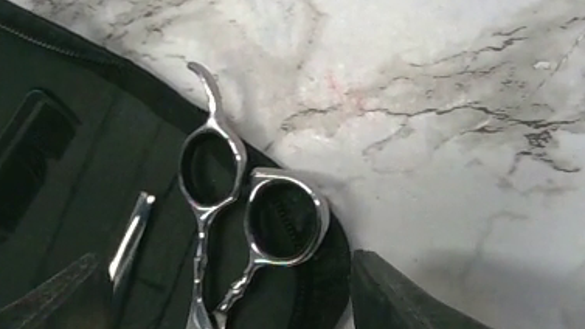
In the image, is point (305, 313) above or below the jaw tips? Below.
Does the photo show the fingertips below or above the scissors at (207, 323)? Above.
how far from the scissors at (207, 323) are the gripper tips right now 2.1 inches.
